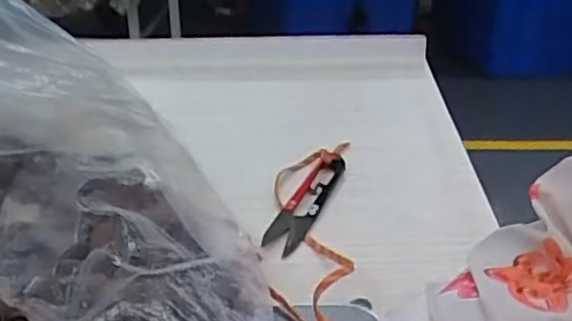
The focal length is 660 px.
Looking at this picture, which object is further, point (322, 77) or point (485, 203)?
point (322, 77)

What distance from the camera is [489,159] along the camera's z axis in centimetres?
232.3

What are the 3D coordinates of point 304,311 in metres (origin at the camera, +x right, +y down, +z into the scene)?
(0.010, 0.076, 0.340)

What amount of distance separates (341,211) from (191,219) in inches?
4.26

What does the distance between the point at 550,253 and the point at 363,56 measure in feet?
1.368

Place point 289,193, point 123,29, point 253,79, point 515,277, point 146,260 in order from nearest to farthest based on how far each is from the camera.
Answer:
point 515,277 < point 146,260 < point 289,193 < point 253,79 < point 123,29

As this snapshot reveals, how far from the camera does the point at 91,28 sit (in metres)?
2.676

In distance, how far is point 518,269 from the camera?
0.809 ft

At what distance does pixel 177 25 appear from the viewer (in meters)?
2.899

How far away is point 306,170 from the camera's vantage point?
1.515 ft

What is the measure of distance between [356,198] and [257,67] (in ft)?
0.778

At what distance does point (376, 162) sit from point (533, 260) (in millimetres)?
230

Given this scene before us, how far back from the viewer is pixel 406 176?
462mm

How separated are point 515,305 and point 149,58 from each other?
46.6 cm

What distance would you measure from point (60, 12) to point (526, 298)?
2.644 metres

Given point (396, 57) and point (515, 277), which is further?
point (396, 57)

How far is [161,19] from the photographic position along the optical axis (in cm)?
271.6

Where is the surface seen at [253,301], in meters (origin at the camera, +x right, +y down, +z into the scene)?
(-0.016, 0.072, 0.341)

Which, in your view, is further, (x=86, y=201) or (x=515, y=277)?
(x=86, y=201)

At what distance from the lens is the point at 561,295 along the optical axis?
230 mm

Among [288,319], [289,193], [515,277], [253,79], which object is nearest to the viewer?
[515,277]

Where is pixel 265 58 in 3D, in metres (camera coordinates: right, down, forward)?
(-0.020, -0.099, 0.639)

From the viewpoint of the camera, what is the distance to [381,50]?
0.637 m
